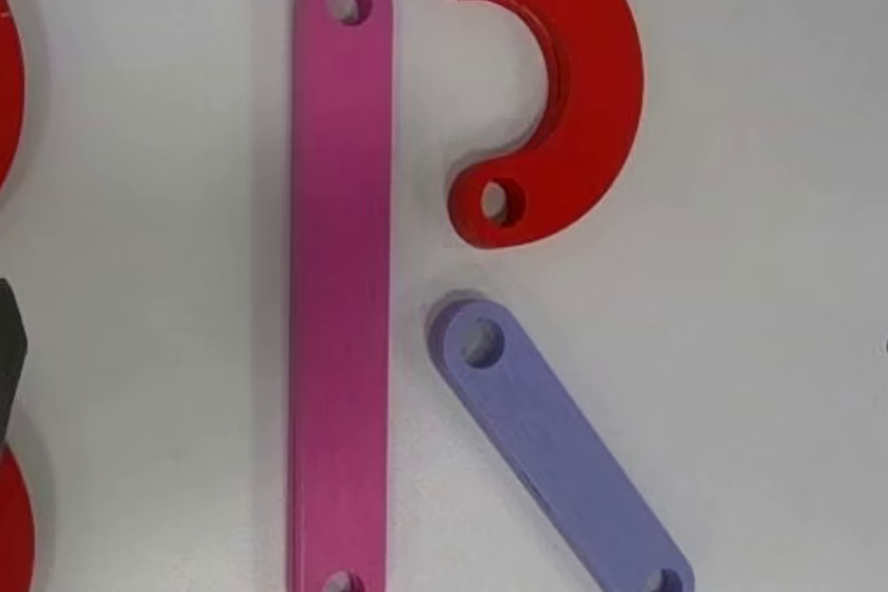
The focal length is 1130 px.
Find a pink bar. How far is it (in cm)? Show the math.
Position in the image: (340, 74)
Edge pixels: (291, 294), (389, 295)
Apparent span = √((389 - 291)² + (295 - 294)²) = 98 px
True span ≈ 1.9 cm
Depth = focal length × true span / apparent span = 1130 × 1.9 / 98 = 21.9 cm
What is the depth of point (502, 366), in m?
0.229
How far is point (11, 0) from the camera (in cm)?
19.7
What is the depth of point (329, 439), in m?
0.216
